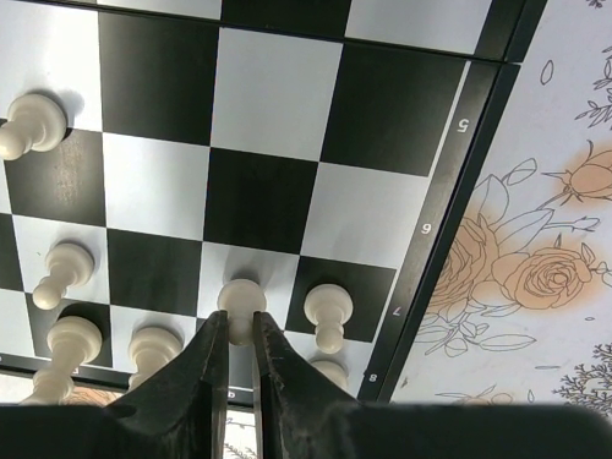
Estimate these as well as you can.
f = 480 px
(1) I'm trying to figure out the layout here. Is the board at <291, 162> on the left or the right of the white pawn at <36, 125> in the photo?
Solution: right
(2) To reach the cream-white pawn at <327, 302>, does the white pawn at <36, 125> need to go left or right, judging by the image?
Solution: right
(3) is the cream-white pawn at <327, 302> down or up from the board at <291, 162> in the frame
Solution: down
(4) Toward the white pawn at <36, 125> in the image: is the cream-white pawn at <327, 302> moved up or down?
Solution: up
